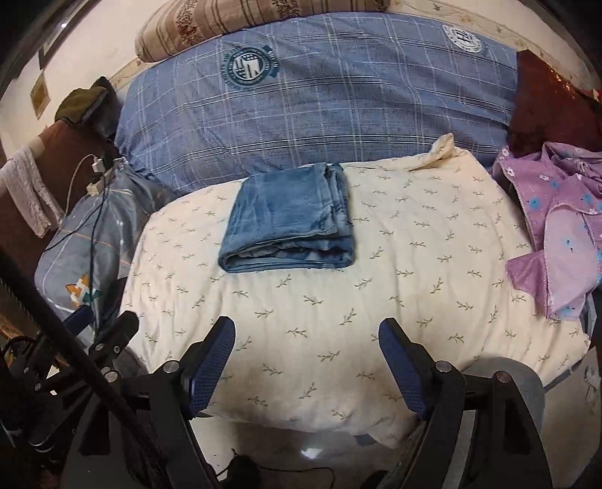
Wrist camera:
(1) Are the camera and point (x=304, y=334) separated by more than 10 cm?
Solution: yes
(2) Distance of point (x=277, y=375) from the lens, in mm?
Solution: Depth: 254 mm.
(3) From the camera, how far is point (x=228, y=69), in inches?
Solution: 15.7 in, roughly.
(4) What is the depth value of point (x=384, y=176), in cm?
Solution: Around 46.2 cm.
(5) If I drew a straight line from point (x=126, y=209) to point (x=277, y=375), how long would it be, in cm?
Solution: Roughly 60.2 cm.
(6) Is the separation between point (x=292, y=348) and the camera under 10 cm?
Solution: no
